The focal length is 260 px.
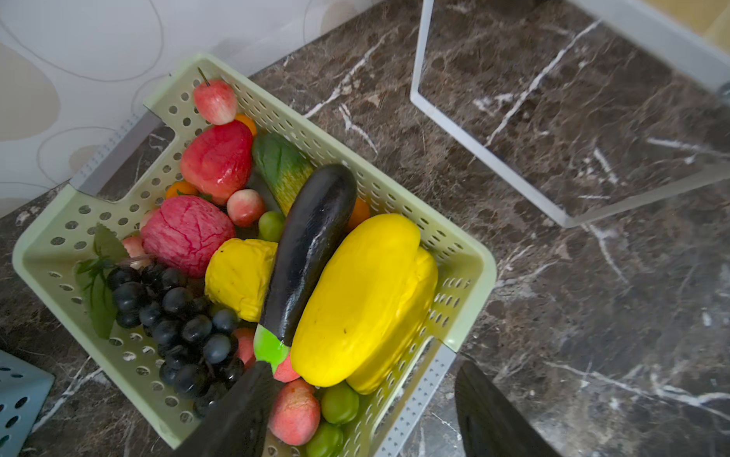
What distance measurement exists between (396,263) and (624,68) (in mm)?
346

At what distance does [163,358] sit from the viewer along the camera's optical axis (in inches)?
7.75

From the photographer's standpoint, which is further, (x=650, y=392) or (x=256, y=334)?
(x=650, y=392)

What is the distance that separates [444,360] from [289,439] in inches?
5.14

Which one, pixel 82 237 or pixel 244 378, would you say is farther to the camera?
pixel 82 237

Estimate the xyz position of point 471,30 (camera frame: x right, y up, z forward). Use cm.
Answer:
(12.7, 22.0, 31.0)

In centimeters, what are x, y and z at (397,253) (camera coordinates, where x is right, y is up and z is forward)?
(2.2, -1.5, 17.5)

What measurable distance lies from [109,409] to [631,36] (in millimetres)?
458

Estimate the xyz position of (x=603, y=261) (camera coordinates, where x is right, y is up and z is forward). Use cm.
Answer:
(22.8, -3.0, 25.0)

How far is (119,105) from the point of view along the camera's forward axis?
281 mm

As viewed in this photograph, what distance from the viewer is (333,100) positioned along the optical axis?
0.983 ft

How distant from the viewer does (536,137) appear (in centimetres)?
27.9

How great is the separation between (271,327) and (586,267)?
0.286 metres

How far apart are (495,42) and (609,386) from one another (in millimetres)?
346

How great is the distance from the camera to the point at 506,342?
24.0 cm

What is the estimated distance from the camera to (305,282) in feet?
0.598

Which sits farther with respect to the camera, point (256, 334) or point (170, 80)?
point (170, 80)

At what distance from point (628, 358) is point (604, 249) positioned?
3.60 inches

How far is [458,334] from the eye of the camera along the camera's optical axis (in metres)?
0.166

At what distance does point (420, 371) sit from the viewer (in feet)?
0.544

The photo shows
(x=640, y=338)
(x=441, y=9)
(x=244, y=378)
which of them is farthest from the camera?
(x=441, y=9)

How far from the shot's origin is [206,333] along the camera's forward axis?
0.181 metres

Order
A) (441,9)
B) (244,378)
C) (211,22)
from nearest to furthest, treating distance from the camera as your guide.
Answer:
(244,378) → (211,22) → (441,9)
